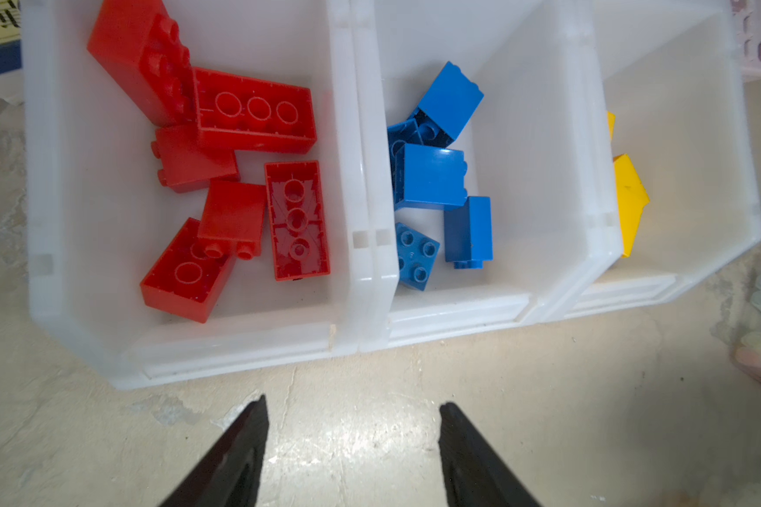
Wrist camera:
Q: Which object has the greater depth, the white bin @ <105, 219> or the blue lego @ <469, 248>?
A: The farther one is the blue lego.
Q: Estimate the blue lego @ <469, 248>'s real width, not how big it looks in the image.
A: My estimate is 0.031 metres.
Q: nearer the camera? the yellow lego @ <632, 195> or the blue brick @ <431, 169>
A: The blue brick is nearer.
